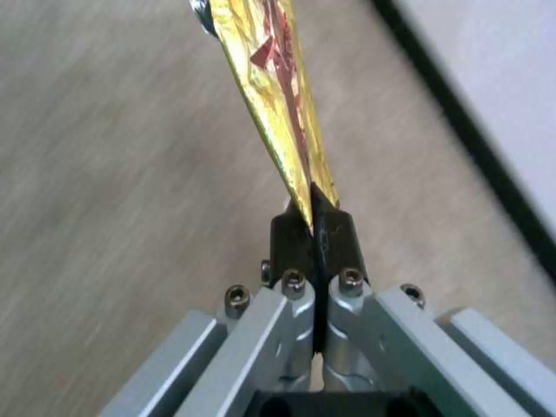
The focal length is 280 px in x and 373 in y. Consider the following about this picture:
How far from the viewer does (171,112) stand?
9.53 inches

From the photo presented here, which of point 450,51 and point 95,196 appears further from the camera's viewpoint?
point 450,51

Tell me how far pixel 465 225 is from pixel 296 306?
19.36 inches

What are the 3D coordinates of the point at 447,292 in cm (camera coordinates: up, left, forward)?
(-8.3, -22.1, 36.5)

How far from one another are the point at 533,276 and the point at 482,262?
0.650 feet

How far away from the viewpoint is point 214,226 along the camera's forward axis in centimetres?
22.3

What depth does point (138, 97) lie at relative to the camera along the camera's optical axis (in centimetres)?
23.0

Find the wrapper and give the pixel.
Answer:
(272, 87)

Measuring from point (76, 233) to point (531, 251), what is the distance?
755mm

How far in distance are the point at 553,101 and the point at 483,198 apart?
0.16 metres

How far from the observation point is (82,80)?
210 millimetres

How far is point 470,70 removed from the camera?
0.55 m

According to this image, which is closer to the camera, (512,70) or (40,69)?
(40,69)

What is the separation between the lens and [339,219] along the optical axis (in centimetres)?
12.1

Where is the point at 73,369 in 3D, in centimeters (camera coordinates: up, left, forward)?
(-6.3, 10.7, 14.7)

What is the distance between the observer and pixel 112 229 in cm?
18.3

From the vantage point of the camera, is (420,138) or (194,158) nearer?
(194,158)

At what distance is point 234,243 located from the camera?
227 mm
